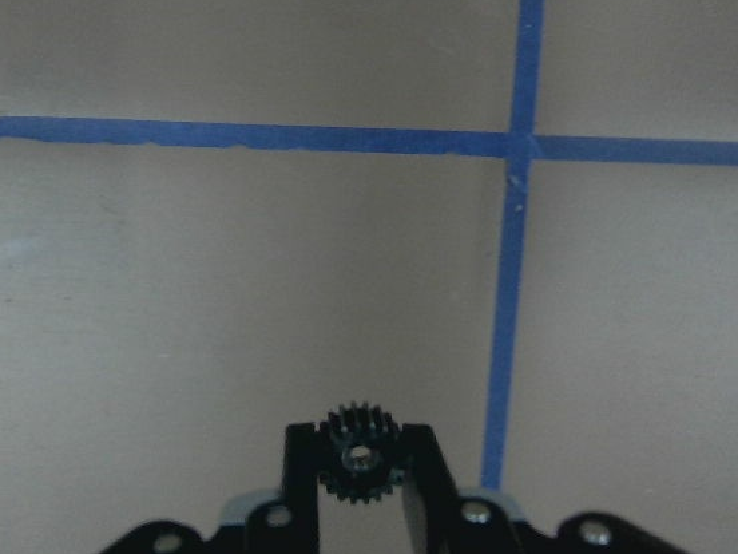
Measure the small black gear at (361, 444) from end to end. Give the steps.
Physical size ≈ 2.2 cm
Edges: (361, 406), (361, 499)
Size in pixels = 499 - 406 = 93 px
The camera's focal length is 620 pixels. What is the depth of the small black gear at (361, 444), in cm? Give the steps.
Distance from the camera = focal length * physical size / size in pixels = 620 * 2.2 / 93 = 14.7 cm
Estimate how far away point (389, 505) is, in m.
0.29
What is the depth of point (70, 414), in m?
0.28
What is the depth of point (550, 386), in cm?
27.8
